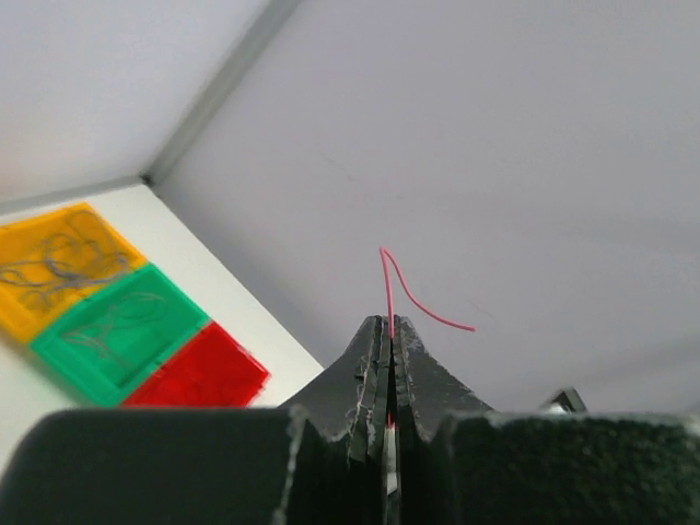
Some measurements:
Which has more distance from the camera: the point at (165, 281) or the point at (430, 223)?
1) the point at (430, 223)
2) the point at (165, 281)
=> 1)
Is the point at (605, 90) or the point at (485, 207) the nearer one?
1) the point at (605, 90)
2) the point at (485, 207)
=> 1)
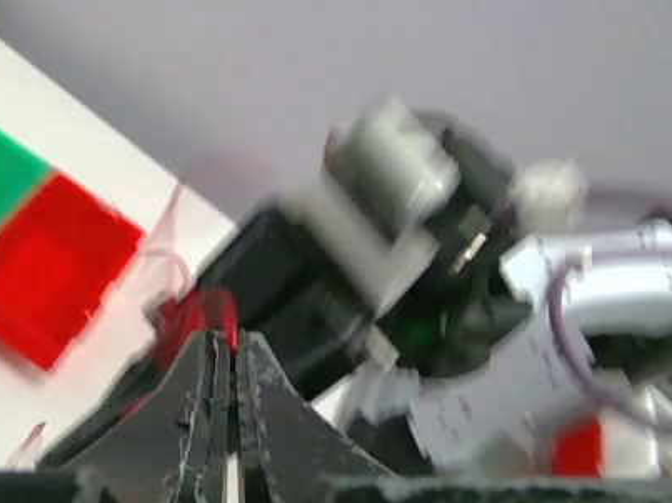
Which has more distance from the camera: the point at (240, 27) or the point at (37, 217)?
1) the point at (240, 27)
2) the point at (37, 217)
=> 1)
Is the point at (7, 57) or the point at (651, 34) the nearer one?
1) the point at (651, 34)
2) the point at (7, 57)
=> 1)
